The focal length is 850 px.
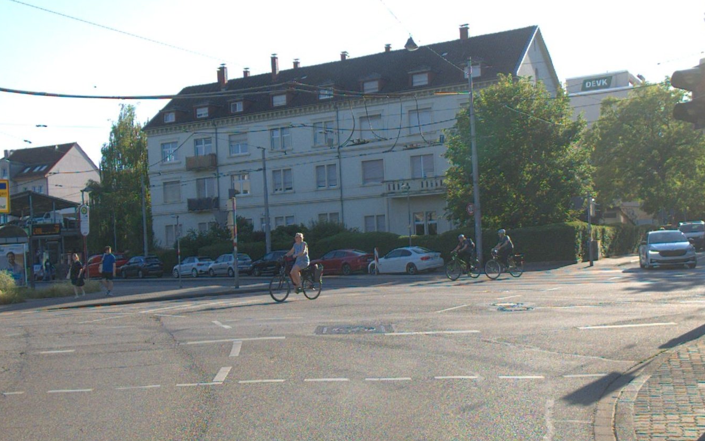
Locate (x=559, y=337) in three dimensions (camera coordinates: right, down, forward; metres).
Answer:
(2.95, 1.59, 12.19)

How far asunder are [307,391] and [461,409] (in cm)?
166

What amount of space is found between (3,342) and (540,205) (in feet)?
123

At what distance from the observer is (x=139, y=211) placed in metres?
76.2

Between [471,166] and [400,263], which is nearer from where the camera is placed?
[400,263]

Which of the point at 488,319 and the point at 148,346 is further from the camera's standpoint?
the point at 488,319

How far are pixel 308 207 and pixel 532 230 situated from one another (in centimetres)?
3235

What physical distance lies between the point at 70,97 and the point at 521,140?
2672 centimetres

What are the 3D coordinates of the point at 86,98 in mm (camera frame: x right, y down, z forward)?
(-9768, -4287, 31331)

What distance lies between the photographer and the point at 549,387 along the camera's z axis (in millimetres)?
8633

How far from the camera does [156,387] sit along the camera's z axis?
9152 millimetres

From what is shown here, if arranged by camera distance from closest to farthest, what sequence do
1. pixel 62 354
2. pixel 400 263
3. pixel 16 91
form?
pixel 62 354 → pixel 16 91 → pixel 400 263

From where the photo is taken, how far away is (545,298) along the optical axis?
60.8ft

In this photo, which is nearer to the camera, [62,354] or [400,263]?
[62,354]

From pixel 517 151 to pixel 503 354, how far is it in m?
39.3

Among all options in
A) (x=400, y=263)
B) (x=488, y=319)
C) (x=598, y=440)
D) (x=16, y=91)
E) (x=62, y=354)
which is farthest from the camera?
(x=400, y=263)

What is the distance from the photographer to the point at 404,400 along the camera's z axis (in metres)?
8.10

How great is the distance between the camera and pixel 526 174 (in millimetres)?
54784

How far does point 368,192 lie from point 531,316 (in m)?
55.7

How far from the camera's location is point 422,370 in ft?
31.7

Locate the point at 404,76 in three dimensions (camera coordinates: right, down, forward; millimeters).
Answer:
(4311, -11466, 71628)

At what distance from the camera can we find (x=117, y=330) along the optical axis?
15431mm

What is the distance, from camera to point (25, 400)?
875 cm
